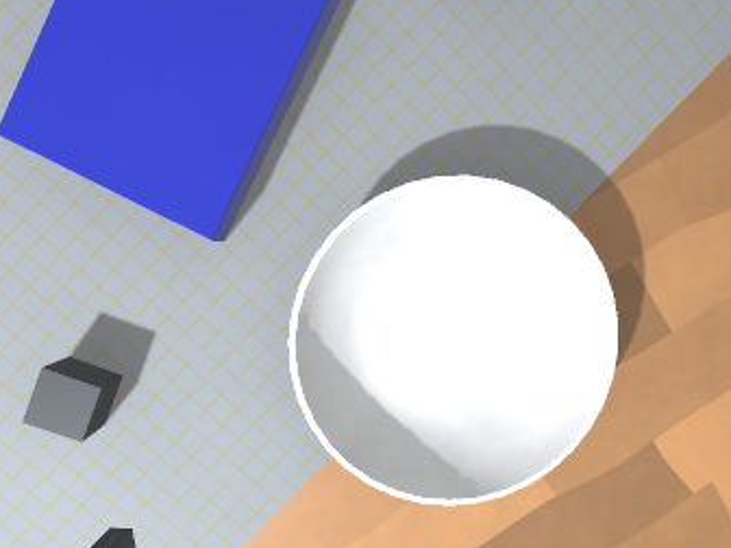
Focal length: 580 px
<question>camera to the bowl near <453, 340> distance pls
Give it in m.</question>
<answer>0.298 metres.</answer>
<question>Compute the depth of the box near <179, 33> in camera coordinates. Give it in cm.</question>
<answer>26.1 centimetres.</answer>
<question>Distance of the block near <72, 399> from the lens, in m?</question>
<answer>0.267 metres.</answer>
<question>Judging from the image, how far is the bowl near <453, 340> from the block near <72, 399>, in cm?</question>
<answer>18.5 centimetres.</answer>
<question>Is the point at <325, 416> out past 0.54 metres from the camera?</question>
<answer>No.</answer>
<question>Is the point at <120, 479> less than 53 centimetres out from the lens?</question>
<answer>Yes.</answer>
